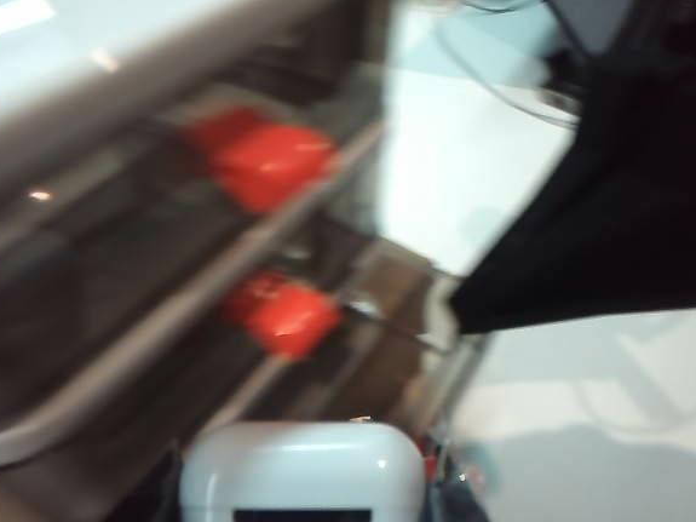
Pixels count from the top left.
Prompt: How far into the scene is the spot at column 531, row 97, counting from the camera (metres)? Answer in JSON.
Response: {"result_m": 0.516}

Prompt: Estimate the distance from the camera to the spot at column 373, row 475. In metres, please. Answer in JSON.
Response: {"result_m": 0.080}

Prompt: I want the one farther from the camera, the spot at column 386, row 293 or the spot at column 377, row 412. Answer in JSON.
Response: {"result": "spot at column 386, row 293"}

